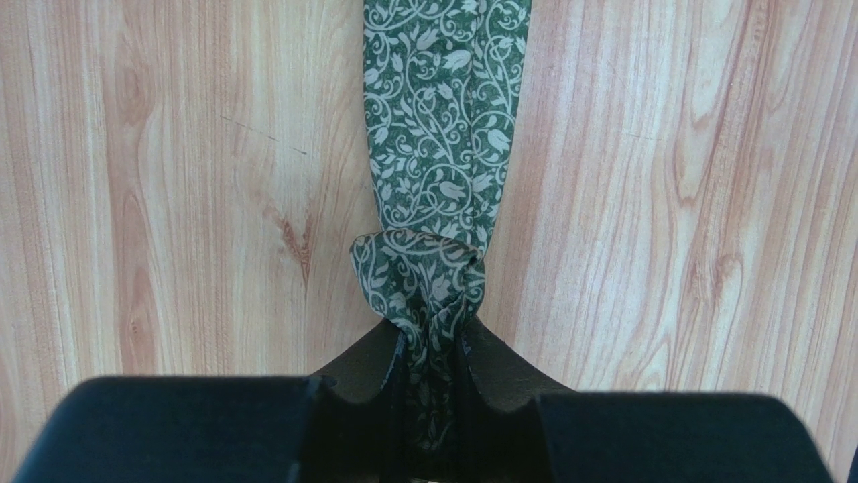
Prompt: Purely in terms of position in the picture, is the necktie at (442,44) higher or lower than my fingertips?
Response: higher

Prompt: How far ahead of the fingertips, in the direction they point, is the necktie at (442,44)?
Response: 49 millimetres

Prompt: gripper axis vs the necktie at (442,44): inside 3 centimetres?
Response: no

